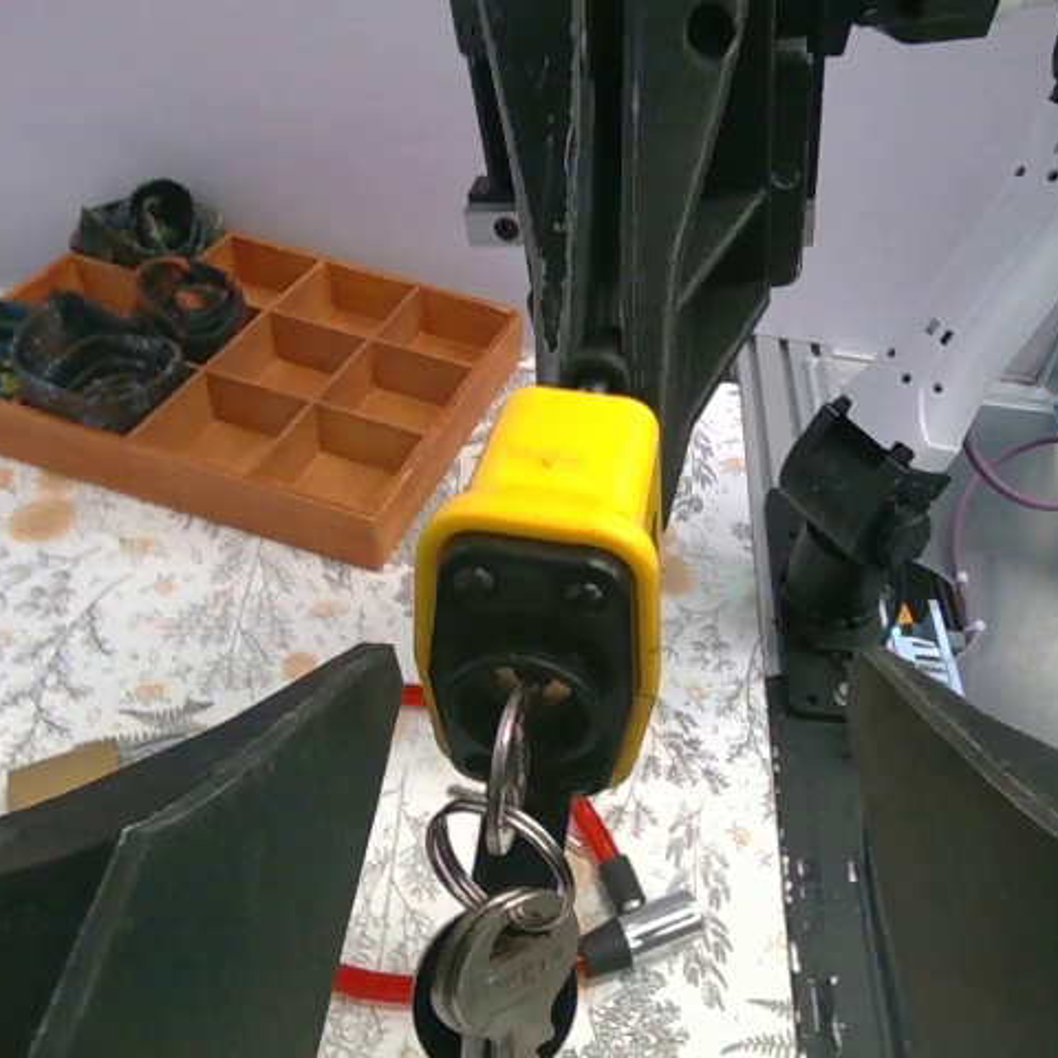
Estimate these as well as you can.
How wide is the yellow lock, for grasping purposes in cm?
2.7 centimetres
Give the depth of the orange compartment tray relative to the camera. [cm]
64.6 centimetres
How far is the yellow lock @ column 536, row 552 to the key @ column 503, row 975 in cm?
4.3 centimetres
